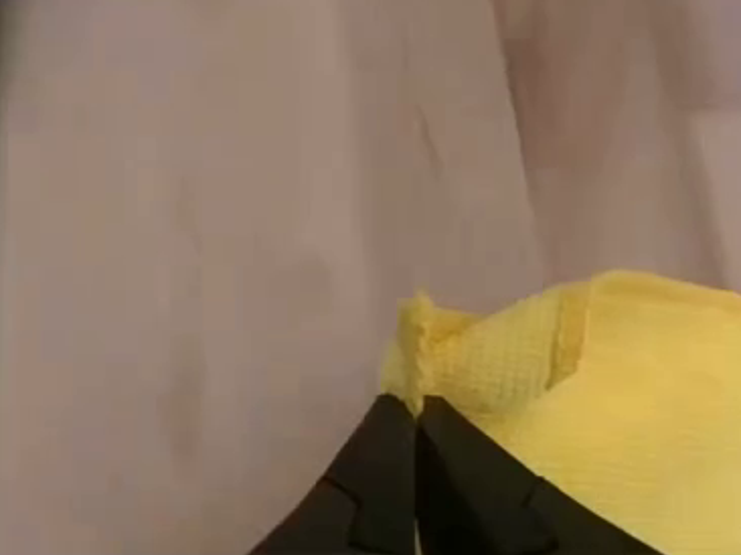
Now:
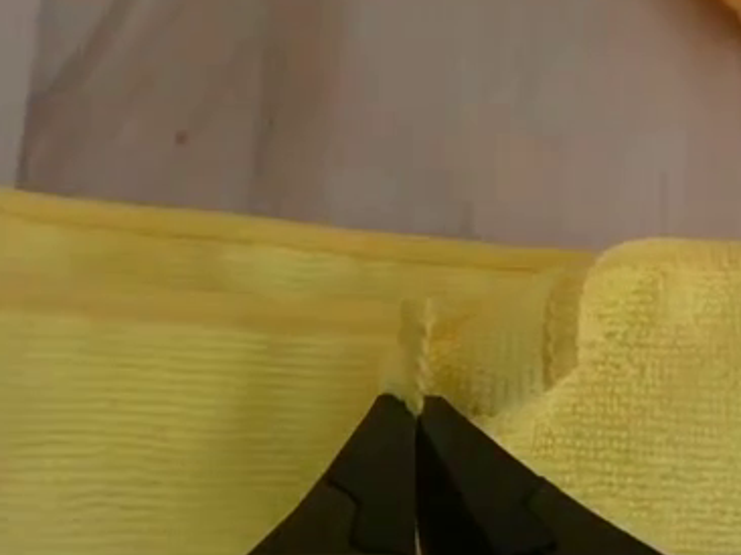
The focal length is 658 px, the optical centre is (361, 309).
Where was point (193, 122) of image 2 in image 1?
[600, 53]
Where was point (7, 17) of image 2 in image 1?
[457, 12]
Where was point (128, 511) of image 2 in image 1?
[668, 296]
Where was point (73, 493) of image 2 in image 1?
[627, 290]
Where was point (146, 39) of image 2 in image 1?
[551, 8]
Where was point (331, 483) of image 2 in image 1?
on the gripper
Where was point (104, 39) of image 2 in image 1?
[524, 13]
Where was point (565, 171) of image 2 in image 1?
out of view
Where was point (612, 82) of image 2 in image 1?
out of view
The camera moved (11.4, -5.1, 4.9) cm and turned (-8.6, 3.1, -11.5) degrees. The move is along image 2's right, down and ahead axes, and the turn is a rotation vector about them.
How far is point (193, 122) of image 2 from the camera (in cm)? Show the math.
In image 1: (600, 53)
Lens distortion: small
Without the rotation = (600, 53) rotated by (8.6, -3.1, 11.5) degrees = (633, -8)
Disparity in x = 633 − 193 = 440 px
Pixels from centre = 633 − 361 = 272 px
Depth = (focal length × move right − pixels from centre × move ahead) / disparity = (658 × 11.4 − 272 × 4.9) / 440 = (7501.2 − 1332.8) / 440 = 6168.4 / 440 = 14.0 cm
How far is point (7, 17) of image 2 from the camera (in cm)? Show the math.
In image 1: (457, 12)
Lens distortion: small
Without the rotation = (457, 12) rotated by (8.6, -3.1, 11.5) degrees = (499, -88)
Disparity in x = 499 − 7 = 492 px
Pixels from centre = 499 − 361 = 138 px
Depth = (focal length × move right − pixels from centre × move ahead) / disparity = (658 × 11.4 − 138 × 4.9) / 492 = (7501.2 − 676.2) / 492 = 6825 / 492 = 13.9 cm
